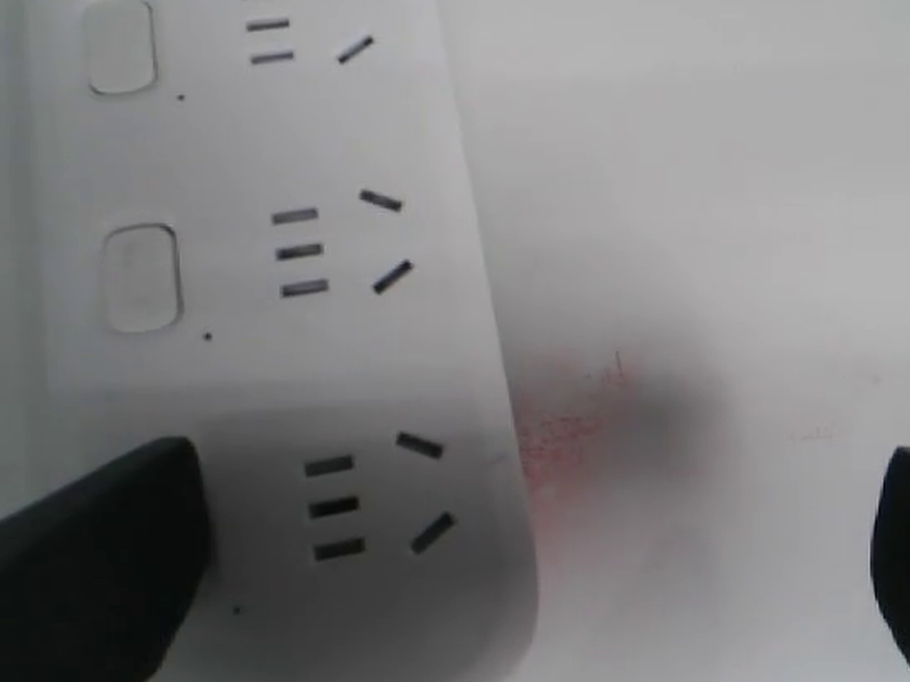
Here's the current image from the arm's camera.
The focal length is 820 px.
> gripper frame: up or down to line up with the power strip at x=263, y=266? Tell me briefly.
Go up.
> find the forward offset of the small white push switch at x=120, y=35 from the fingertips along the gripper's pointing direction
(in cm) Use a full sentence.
The approach depth from the fingertips to the small white push switch at x=120, y=35 is about 4 cm.
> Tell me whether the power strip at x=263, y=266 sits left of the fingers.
yep
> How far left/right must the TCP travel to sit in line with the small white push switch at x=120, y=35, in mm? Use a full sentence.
Lining my fingers up with the small white push switch at x=120, y=35 takes a sideways move of 69 mm left.
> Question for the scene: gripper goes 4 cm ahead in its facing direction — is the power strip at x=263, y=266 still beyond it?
nope
